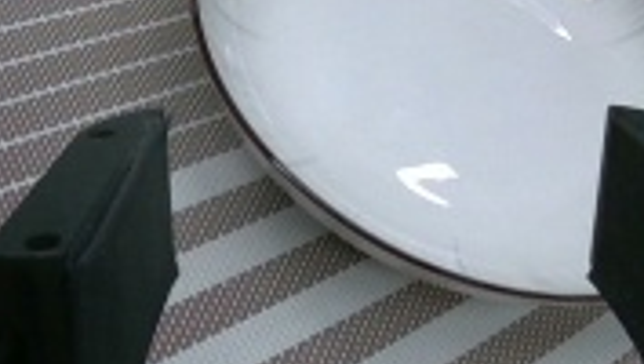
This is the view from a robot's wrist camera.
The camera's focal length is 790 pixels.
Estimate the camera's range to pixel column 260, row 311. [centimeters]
20.4
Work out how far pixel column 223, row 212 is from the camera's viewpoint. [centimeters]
21.6
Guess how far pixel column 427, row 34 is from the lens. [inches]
10.6
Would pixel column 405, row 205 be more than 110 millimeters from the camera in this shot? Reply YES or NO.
YES
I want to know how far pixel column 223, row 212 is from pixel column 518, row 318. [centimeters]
8.6
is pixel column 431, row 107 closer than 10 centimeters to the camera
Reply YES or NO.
NO
